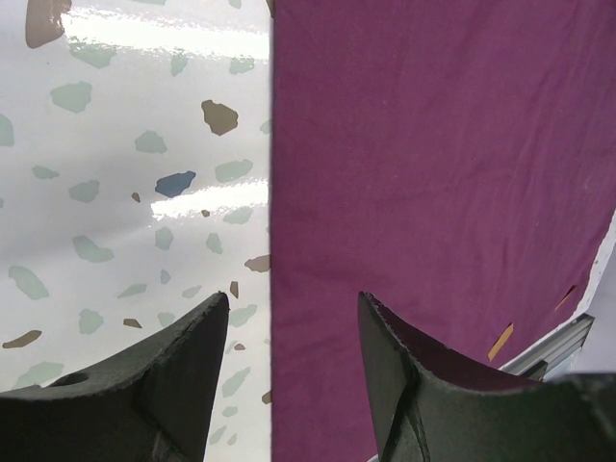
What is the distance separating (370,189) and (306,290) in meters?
0.080

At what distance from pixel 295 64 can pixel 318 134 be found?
0.039m

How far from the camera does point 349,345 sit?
0.304 metres

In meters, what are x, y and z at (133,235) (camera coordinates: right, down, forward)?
(-0.085, 0.001, 0.176)

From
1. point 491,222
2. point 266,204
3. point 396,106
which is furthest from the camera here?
point 491,222

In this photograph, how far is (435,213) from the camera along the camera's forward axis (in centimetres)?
30.8

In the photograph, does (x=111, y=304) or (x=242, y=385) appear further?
(x=242, y=385)

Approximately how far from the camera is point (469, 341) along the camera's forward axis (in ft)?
1.455

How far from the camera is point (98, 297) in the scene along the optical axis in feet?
0.580

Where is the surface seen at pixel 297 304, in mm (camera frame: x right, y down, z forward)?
(-11, 47, 253)

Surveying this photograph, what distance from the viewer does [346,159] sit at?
0.231m

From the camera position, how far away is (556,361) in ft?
2.376

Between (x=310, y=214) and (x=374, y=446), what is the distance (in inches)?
11.74

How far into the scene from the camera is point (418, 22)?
0.739 ft

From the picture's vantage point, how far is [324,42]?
19.4 cm

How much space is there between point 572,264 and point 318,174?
0.524 m

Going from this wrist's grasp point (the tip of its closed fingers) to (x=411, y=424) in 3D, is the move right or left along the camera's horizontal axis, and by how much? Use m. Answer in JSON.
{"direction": "right", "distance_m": 0.028}

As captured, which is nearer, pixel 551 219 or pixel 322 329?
pixel 322 329

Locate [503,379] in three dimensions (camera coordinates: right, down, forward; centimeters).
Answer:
(3.4, 2.6, 6.6)

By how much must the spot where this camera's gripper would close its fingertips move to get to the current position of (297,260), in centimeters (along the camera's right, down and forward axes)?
(-0.2, -0.8, 9.0)

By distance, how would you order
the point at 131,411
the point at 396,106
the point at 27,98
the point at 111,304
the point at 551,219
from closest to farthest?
the point at 131,411 < the point at 27,98 < the point at 111,304 < the point at 396,106 < the point at 551,219

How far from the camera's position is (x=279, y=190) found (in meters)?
0.213

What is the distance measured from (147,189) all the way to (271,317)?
0.116 metres

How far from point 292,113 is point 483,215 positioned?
0.784 ft

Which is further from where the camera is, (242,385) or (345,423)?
(345,423)

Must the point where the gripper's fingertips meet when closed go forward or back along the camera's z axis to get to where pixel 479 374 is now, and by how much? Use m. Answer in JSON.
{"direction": "back", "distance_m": 0.079}

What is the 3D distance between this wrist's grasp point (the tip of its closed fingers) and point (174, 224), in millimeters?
77
